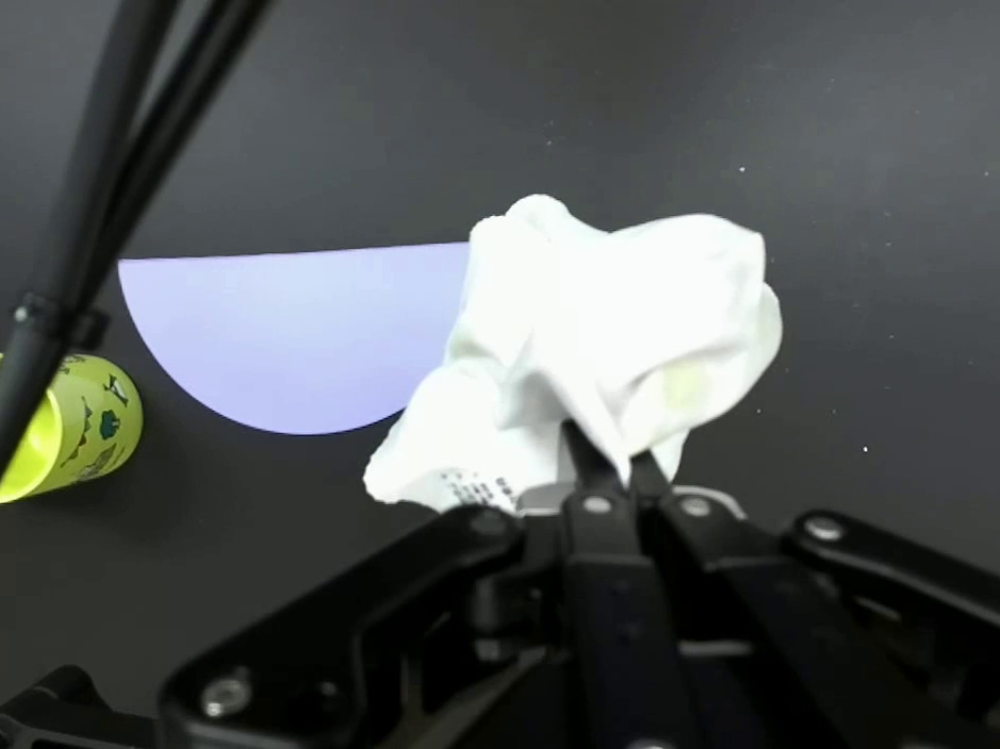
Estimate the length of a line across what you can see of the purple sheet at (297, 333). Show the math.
True size ≈ 11.9 cm
Opposite edges: (293, 253), (302, 433)
Size in pixels = √((302 − 293)² + (433 − 253)²) = 180 px
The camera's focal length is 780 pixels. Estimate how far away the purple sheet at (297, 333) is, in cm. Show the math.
Distance from the camera = focal length × true size / size in pixels = 780 × 11.9 / 180 = 51.6 cm
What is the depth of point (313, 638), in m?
0.10
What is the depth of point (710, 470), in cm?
49.8
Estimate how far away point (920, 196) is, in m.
0.48
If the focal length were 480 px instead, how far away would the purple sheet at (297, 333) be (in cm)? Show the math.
Distance from the camera = focal length × true size / size in pixels = 480 × 11.9 / 180 = 31.7 cm
